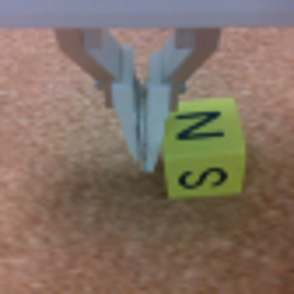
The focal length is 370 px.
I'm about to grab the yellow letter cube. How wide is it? The yellow letter cube: about 0.032 meters.
